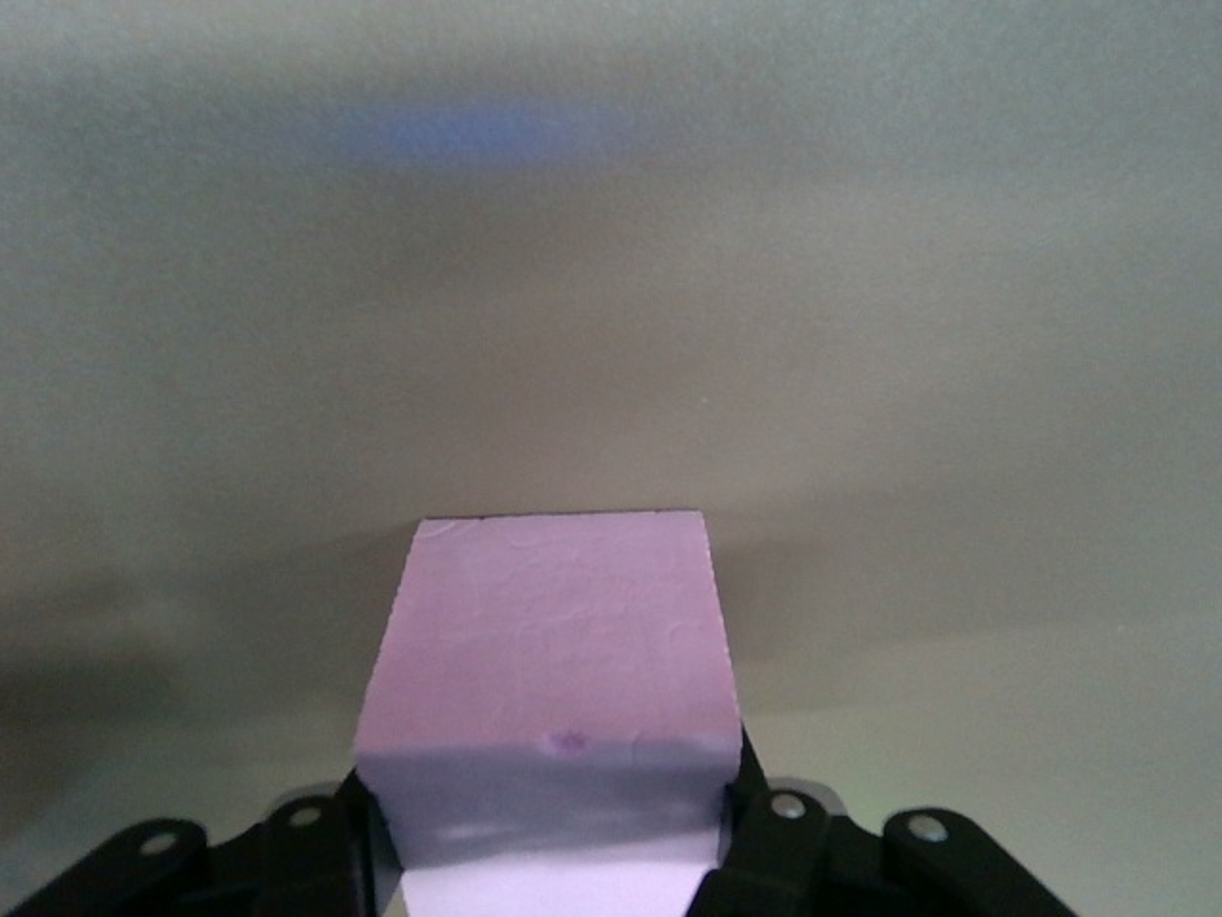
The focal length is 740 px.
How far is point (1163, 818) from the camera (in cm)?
23.0
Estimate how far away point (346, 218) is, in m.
0.127
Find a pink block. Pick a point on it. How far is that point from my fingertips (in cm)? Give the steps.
Where the fingertips would meet: at (566, 730), depth ≈ 16.4 cm
Pink block: at (548, 734), depth ≈ 11.6 cm
Forward = object depth - fingertip depth = 11.6 - 16.4 = -4.8 cm
Right of the fingertips ≈ 0.0 cm
Down from the fingertips ≈ -1.7 cm
Distance = sqrt(forward^2 + right^2 + down^2) = sqrt((-4.8)^2 + 0.0^2 + (-1.7)^2) = 5.1 cm
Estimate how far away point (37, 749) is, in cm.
19.8
